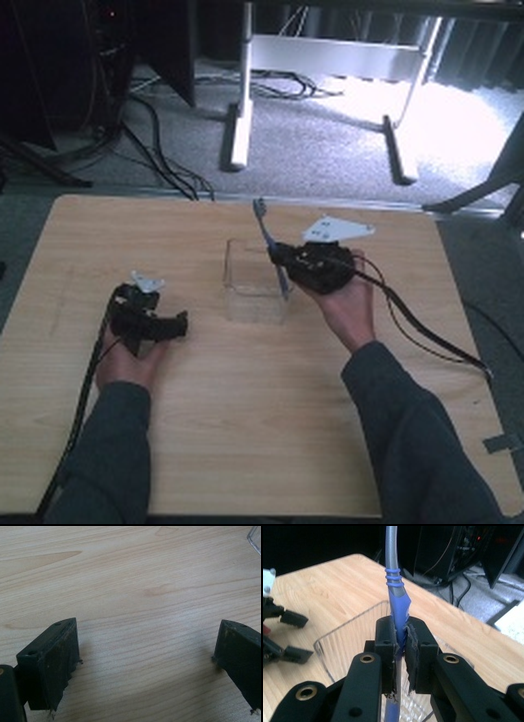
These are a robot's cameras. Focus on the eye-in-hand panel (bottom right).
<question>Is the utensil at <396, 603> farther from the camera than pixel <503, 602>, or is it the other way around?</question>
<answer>pixel <503, 602></answer>
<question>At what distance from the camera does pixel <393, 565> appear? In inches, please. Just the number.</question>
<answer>3.6</answer>
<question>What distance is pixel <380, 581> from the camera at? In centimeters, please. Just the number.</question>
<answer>44.8</answer>
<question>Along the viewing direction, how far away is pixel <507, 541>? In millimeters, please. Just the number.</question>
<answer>1336</answer>
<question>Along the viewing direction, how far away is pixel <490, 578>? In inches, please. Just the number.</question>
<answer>59.0</answer>
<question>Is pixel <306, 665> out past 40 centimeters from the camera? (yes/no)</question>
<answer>No.</answer>
